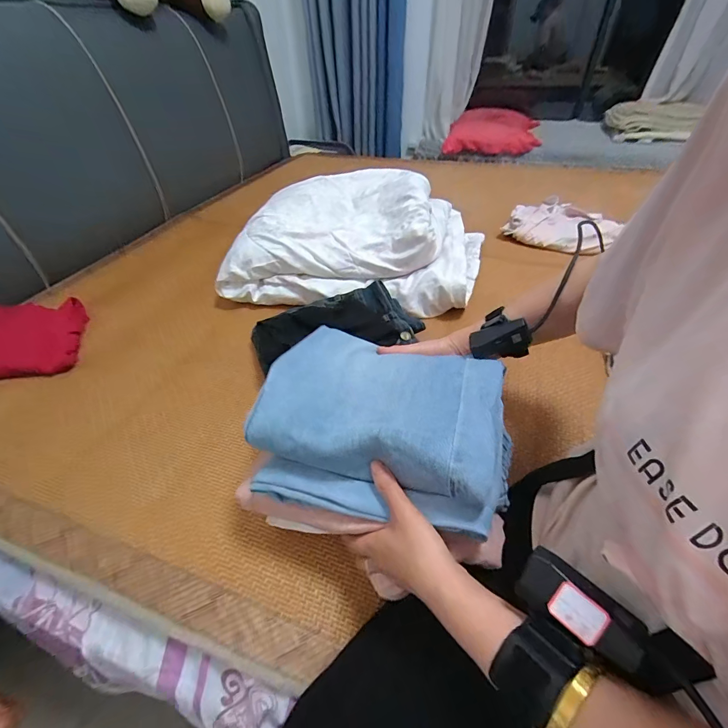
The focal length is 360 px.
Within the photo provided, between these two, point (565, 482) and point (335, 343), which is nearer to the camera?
point (565, 482)

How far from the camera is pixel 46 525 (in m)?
0.44

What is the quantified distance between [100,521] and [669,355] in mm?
591

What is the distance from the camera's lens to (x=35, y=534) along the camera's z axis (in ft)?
1.42

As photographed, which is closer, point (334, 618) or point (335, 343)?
point (334, 618)

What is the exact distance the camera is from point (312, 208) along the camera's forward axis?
83.3 cm

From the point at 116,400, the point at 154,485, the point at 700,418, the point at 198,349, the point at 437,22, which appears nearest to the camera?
the point at 700,418

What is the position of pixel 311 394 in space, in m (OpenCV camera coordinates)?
(-0.057, 0.033, 0.392)

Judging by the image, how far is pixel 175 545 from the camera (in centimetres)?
42.7

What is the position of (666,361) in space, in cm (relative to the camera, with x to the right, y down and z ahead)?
(17.3, -0.2, 20.8)

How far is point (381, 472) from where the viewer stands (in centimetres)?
33.9

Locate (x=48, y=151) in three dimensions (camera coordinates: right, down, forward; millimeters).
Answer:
(-928, -623, 1065)

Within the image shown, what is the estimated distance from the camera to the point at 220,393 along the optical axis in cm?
59.3

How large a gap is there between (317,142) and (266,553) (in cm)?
213.2

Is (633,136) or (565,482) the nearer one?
(565,482)

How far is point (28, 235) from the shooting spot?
3.933ft

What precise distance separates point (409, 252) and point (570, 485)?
0.51 m

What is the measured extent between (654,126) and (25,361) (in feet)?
8.54

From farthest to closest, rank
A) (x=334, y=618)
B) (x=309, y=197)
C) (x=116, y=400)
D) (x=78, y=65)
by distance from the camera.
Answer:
1. (x=78, y=65)
2. (x=309, y=197)
3. (x=116, y=400)
4. (x=334, y=618)

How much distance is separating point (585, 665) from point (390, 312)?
522 millimetres

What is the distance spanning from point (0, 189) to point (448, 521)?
1.51m

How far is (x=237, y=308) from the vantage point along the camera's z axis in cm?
77.5

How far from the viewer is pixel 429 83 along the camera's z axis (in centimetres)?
183.2
